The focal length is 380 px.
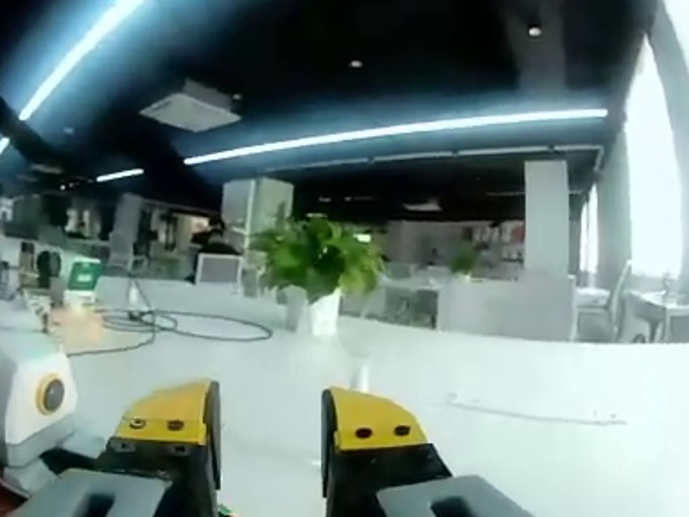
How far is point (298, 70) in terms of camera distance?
305.3cm

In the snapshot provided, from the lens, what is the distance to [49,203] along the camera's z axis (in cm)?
425.0

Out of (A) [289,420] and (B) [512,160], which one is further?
(B) [512,160]

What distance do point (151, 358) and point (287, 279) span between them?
15.98 inches

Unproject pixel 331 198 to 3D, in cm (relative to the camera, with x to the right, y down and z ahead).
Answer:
(-18.7, -85.8, 542.4)

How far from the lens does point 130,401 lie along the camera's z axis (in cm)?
41.7

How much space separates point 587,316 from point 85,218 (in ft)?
19.163

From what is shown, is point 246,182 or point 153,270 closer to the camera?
point 153,270

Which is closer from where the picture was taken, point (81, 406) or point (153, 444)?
point (153, 444)

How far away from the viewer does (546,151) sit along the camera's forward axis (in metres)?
4.297

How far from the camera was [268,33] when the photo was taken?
252.7 centimetres

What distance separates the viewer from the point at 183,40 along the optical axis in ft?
8.374

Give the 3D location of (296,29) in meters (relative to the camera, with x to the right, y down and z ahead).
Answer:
(-0.309, -1.715, 2.485)

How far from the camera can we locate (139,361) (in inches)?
22.62

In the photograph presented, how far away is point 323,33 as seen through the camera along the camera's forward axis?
2.519 meters

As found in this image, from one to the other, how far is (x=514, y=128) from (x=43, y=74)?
521.9cm

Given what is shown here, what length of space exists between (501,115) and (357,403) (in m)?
3.988

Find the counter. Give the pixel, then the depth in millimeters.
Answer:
(551,446), 382 millimeters
